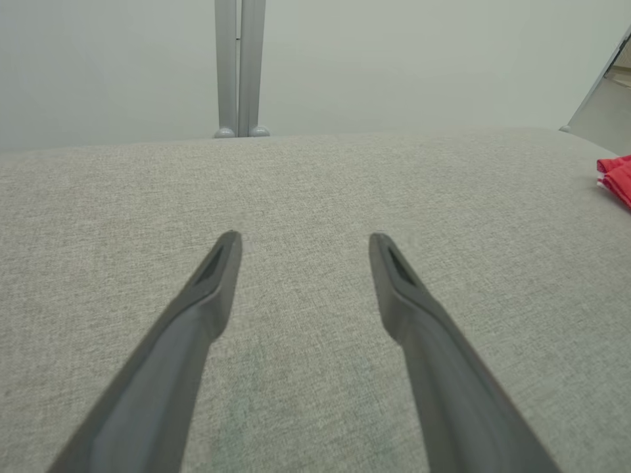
**What's the depth to the point at (456, 223), in cm? Answer in JSON.**
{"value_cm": 24.6}

**Distance of the point at (282, 172) from the lens, in cm? Answer in JSON.**
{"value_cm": 26.7}

**I'd like to know the distance between the point at (282, 172) and the point at (456, 223). Give it in cm. Answer in JSON.**
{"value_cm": 14.2}

**Distance from the point at (127, 81) to the point at (382, 198), in cm? Answer in JSON.**
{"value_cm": 47.0}

**Find which of the point at (75, 41) and the point at (382, 198) lies farther from the camera. Answer in JSON.**
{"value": "point at (75, 41)"}

**distance from camera to the point at (202, 66), in cm? Answer in JSON.**
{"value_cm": 50.9}

**Where along the depth axis is the point at (83, 116), counting from the camera, in cm? Answer in JSON.**
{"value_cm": 48.6}

**Camera distance of the point at (127, 81), in cm? Answer in JSON.**
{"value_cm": 48.0}

